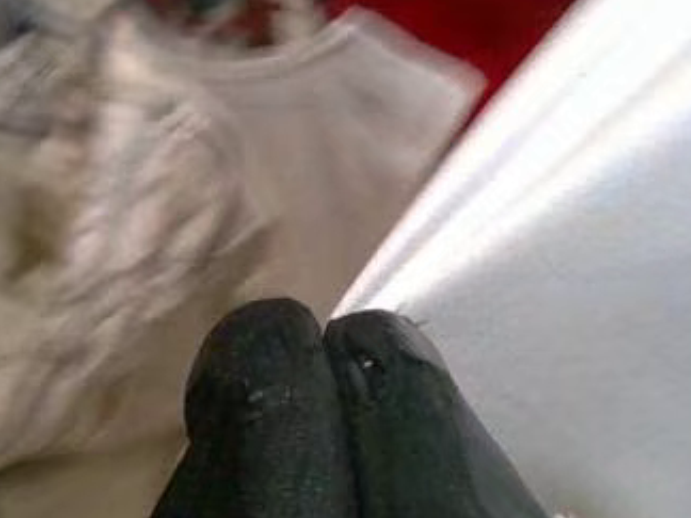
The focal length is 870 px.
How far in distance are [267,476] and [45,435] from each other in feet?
1.809

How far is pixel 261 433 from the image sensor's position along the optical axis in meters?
0.066

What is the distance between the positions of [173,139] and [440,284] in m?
0.479

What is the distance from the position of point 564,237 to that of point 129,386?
54.6cm

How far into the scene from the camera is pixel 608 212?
0.111 meters

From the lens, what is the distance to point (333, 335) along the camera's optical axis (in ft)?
0.284

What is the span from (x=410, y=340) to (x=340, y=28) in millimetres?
594

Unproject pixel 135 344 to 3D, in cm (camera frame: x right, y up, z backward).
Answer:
(-14.3, -5.9, -58.3)

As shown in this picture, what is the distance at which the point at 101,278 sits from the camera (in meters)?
0.546

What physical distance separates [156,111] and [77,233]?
9.5 cm

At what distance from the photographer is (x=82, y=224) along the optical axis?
0.538 metres

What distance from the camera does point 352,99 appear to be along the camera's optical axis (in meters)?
0.667

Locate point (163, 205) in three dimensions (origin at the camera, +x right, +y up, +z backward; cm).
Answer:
(-11.8, 3.4, -56.0)

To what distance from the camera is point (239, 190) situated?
58.8 cm

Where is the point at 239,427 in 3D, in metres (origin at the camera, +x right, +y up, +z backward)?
(-0.008, -0.013, -0.067)

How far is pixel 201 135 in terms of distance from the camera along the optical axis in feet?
1.866

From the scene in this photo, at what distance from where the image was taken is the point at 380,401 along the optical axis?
0.242 feet
